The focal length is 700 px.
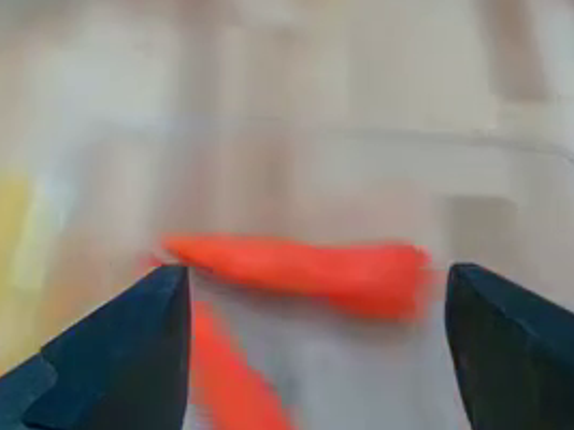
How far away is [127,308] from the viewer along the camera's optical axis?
88 millimetres

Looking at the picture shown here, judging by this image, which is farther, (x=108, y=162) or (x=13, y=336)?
(x=108, y=162)

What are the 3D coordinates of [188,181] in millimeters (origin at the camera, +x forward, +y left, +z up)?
(418, 60, 20)

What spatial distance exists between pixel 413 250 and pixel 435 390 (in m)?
0.07

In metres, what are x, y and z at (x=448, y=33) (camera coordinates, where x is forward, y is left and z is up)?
(0.495, -0.114, 0.130)

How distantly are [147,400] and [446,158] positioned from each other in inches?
14.98

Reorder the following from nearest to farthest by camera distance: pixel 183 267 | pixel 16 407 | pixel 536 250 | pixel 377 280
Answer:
pixel 16 407 < pixel 183 267 < pixel 377 280 < pixel 536 250

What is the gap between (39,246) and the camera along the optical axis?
385 mm

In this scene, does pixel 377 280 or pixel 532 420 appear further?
pixel 377 280

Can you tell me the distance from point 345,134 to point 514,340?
0.36 m

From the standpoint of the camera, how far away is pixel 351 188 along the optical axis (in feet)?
1.39

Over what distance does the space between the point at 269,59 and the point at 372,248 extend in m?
0.17

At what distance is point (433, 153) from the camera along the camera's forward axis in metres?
0.44

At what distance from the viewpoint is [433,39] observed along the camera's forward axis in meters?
0.49

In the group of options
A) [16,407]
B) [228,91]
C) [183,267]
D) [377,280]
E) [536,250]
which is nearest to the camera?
[16,407]

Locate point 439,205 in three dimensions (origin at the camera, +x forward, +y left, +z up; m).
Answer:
(0.419, -0.090, 0.006)

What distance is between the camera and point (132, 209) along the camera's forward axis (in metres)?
0.41

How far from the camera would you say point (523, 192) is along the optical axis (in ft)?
1.40

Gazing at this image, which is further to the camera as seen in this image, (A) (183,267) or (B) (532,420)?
(A) (183,267)

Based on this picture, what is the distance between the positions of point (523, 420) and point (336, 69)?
40.7 cm

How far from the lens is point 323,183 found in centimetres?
42.3

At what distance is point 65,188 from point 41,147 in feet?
0.12

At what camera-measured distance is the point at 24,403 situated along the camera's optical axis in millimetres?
64
